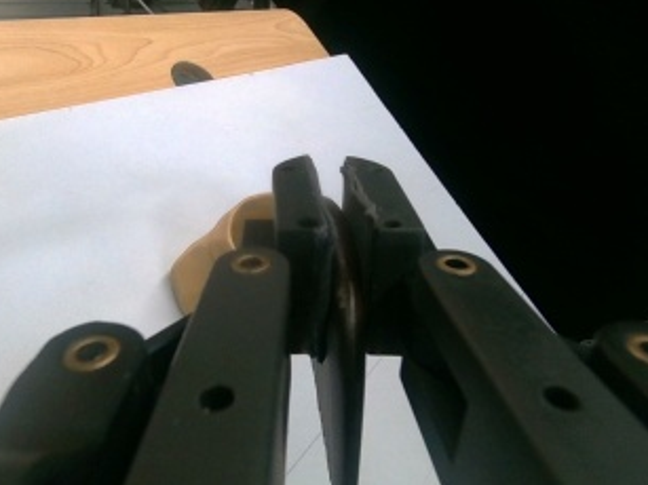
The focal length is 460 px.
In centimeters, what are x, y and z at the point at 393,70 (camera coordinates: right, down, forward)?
(16.5, -41.0, 109.9)

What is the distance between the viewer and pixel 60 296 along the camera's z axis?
0.860 feet

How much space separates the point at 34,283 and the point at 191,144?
171 millimetres

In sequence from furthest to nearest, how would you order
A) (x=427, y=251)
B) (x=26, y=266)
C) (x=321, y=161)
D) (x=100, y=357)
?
(x=321, y=161)
(x=26, y=266)
(x=427, y=251)
(x=100, y=357)

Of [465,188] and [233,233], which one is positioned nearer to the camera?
[233,233]

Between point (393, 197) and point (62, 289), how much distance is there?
0.791 ft

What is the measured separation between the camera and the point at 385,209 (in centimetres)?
9.3

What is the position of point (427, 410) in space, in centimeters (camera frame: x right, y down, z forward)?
(1.8, 2.9, 8.1)

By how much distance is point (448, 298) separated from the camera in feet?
0.239

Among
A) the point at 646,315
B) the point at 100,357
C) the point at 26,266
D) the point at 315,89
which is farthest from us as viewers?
the point at 646,315

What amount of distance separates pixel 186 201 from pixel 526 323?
12.40 inches

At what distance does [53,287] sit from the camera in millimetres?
262

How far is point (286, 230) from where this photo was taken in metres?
0.088

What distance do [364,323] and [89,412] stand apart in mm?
52

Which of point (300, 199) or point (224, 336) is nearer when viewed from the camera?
point (224, 336)

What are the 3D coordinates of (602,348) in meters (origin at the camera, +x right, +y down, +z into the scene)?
(0.039, 0.015, 0.066)

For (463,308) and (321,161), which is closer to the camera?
(463,308)

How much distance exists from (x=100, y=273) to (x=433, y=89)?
3.197 ft

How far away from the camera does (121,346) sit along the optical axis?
0.204ft

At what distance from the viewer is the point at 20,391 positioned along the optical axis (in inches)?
2.11

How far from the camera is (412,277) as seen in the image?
85 mm

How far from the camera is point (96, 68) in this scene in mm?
375

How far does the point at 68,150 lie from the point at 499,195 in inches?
41.32
